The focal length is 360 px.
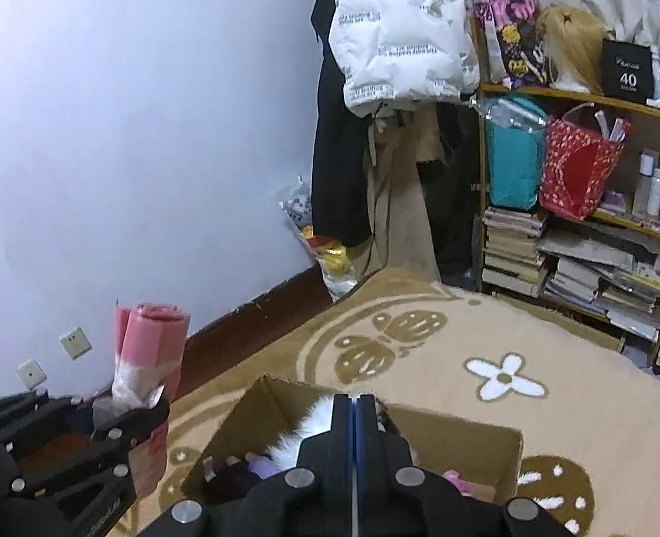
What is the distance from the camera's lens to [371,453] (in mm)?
83

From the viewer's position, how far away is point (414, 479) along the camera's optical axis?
0.229 ft

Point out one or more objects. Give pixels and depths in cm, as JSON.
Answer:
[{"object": "rug", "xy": [616, 422], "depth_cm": 29.9}]

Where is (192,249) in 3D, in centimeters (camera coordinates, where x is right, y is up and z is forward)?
(-45.5, 7.1, 114.3)

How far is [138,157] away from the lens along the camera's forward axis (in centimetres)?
94.6

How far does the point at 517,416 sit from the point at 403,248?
2.969 ft

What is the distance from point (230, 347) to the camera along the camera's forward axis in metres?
1.315

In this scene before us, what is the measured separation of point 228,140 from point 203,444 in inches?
37.87

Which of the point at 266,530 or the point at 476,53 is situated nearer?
the point at 266,530

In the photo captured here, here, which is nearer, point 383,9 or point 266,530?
point 266,530

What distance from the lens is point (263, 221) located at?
127.1 cm

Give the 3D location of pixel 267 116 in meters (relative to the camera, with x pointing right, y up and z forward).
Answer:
(-0.215, 0.522, 1.152)

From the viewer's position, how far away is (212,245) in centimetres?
118.5

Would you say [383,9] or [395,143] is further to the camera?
[395,143]

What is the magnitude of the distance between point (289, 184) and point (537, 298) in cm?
93.8

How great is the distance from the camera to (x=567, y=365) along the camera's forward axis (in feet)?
1.303

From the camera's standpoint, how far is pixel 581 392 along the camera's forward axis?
0.352 meters

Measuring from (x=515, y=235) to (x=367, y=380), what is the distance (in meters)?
0.794
